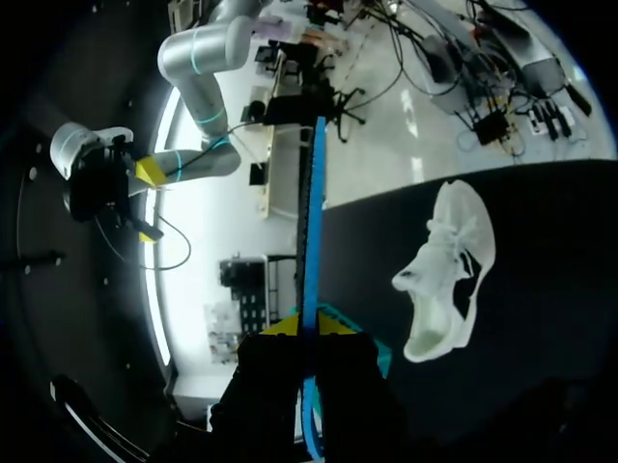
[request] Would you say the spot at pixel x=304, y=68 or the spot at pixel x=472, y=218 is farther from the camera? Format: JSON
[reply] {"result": "spot at pixel x=304, y=68"}
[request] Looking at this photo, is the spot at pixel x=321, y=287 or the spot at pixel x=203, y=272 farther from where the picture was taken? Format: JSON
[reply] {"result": "spot at pixel x=203, y=272"}
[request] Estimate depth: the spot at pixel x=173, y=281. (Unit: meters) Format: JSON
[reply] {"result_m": 2.66}
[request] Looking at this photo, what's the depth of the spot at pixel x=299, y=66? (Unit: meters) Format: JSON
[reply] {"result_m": 2.25}
